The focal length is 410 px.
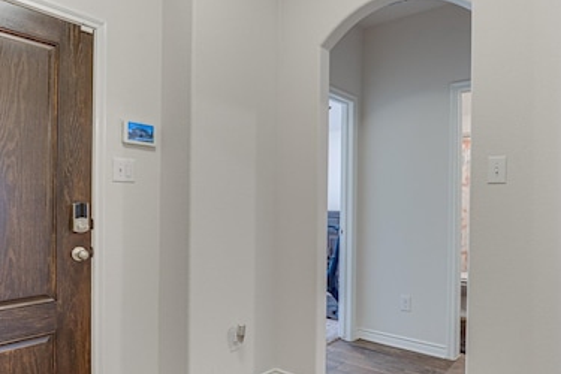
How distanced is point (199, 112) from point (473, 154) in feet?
4.30

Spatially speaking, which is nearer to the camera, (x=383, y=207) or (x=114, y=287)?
(x=114, y=287)

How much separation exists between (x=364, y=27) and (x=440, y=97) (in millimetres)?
887

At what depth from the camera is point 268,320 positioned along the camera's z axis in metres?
2.45

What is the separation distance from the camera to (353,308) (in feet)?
10.6

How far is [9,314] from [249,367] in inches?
48.1

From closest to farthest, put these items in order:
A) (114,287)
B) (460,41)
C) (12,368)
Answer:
(12,368) → (114,287) → (460,41)

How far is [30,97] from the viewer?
70.9 inches

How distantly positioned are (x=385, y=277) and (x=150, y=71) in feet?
7.20

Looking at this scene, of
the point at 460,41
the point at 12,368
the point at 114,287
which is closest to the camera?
the point at 12,368

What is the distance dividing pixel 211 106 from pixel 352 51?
1.57 metres

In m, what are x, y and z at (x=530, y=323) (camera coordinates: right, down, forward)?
(1.01, 0.55, 1.59)

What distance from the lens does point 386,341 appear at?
10.2 ft

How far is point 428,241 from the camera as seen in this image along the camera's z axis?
293cm

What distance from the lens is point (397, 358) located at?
2823 millimetres

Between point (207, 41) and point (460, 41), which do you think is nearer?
point (207, 41)

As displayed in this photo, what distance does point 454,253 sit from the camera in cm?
285

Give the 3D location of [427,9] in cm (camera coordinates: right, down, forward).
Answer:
(108, -129, 301)

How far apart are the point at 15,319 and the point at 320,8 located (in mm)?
2138

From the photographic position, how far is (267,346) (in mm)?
2432

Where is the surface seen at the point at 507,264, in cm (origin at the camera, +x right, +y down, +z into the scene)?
(95, 32, 166)

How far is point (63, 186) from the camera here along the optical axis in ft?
6.15

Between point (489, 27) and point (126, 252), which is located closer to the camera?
point (489, 27)
